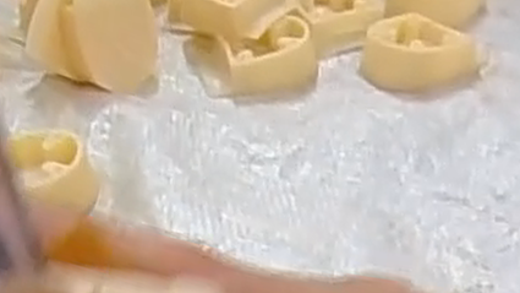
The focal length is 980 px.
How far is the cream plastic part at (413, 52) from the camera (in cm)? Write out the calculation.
Edges: (361, 54), (479, 54)
True size ≈ 6.2 cm
Size in pixels = 479 - 361 = 118 px
Distance from the camera = focal length × true size / size in pixels = 980 × 6.2 / 118 = 51.5 cm
